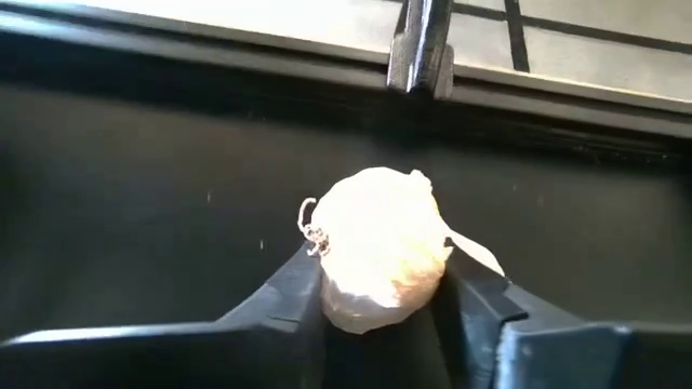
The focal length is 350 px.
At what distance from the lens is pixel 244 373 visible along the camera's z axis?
38mm

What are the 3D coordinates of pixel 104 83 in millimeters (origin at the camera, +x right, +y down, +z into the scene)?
(-96, -44, 135)

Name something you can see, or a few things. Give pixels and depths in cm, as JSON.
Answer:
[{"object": "metal clamp", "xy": [422, 49], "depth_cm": 12.6}, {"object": "whitish garlic bulb", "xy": [381, 263], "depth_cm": 8.8}]

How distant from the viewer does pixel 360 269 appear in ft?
0.289

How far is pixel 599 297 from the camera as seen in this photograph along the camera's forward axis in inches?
5.04

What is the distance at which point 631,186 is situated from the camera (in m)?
0.146

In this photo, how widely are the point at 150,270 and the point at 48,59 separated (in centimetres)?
9.4

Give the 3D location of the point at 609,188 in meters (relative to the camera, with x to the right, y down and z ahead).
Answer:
(0.108, -0.003, 0.145)

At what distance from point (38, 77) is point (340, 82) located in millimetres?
116

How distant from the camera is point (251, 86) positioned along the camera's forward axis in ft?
0.456

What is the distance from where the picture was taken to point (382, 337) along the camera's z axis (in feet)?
0.369

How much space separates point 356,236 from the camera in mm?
93

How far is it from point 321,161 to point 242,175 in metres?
0.030

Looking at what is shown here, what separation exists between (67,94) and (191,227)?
0.243 feet

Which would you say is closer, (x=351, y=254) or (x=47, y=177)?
(x=351, y=254)

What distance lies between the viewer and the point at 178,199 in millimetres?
122

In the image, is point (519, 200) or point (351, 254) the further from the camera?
point (519, 200)
